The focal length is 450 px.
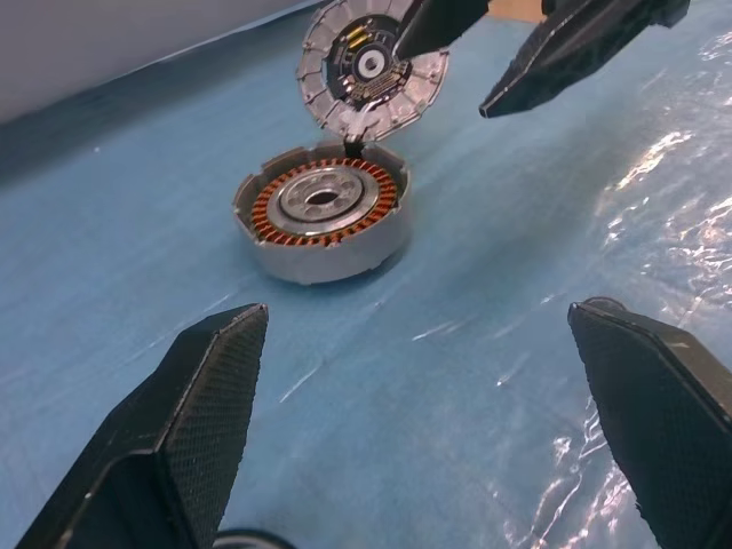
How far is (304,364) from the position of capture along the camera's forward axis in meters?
0.206

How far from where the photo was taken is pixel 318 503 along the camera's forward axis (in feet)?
0.532

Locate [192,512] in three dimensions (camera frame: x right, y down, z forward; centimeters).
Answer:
(-2.6, 3.5, 6.6)

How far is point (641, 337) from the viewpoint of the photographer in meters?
0.077

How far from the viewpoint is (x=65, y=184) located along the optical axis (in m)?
0.358

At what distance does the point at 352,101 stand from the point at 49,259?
22.1 centimetres

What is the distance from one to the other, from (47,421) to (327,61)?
237 mm

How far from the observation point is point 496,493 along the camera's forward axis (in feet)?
0.512

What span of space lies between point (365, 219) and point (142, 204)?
19.0cm

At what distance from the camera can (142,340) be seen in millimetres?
228

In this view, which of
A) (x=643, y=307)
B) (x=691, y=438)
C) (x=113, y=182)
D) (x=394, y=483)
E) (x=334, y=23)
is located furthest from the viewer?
(x=113, y=182)

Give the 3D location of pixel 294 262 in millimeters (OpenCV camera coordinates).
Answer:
(-35, -8, 213)

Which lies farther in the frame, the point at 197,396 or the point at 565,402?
the point at 565,402

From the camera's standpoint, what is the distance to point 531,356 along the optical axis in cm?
19.3

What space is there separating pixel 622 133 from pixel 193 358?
0.320 m

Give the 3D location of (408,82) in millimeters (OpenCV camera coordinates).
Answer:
(22, -111, 251)

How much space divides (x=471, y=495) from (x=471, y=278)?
10.6 cm

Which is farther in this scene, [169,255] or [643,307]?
[169,255]

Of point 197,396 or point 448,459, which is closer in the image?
point 197,396

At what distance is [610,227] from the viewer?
0.787 feet

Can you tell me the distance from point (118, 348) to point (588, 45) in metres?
0.241

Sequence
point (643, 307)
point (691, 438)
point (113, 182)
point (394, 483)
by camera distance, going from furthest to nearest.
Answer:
point (113, 182)
point (643, 307)
point (394, 483)
point (691, 438)

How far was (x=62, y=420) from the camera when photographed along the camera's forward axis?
0.665 feet
